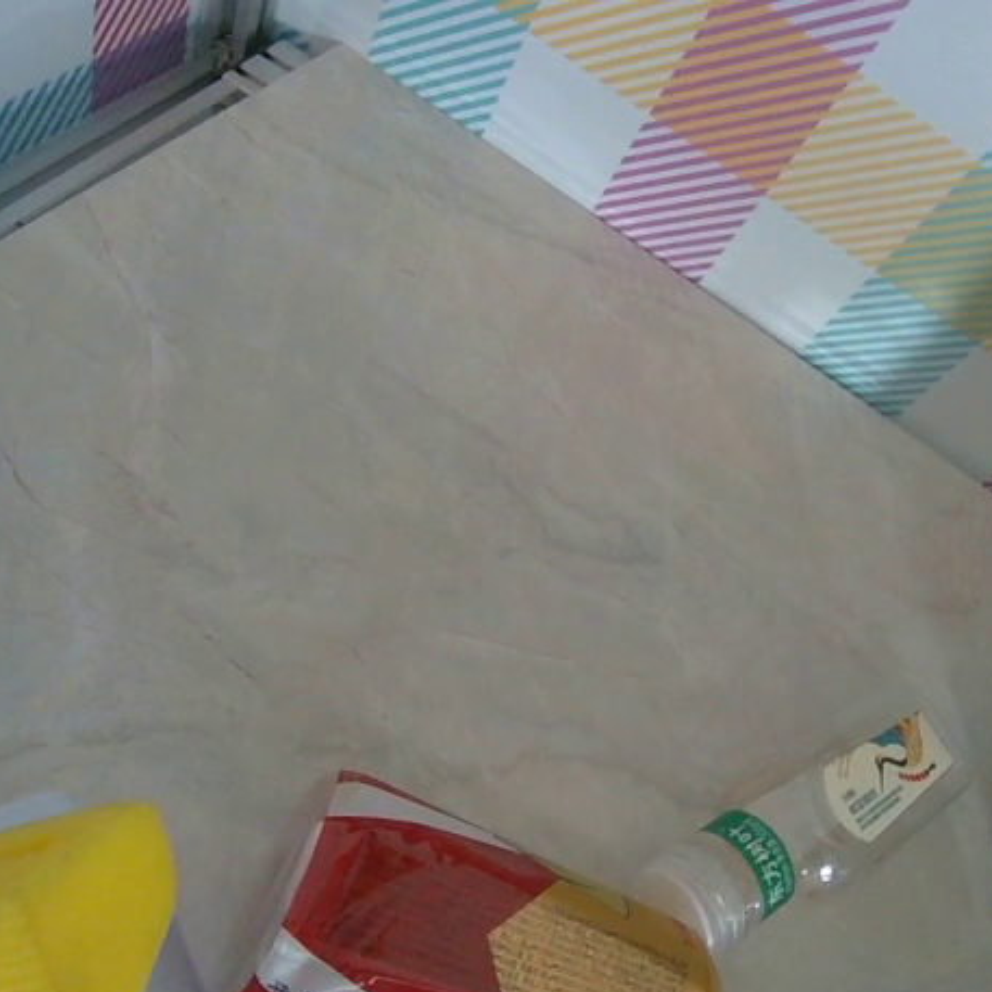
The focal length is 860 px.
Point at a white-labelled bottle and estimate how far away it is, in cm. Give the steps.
Location: (817, 834)
Opposite edges: (774, 789), (844, 884)
Size in the image = √((844 − 774)² + (884 − 789)²) = 118 px
Real size ≈ 4.5 cm
Distance = focal length × real size ÷ size in the image = 860 × 4.5 ÷ 118 = 32.8 cm
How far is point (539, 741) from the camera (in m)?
0.352
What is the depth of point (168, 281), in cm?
38.6
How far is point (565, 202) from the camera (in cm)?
56.7
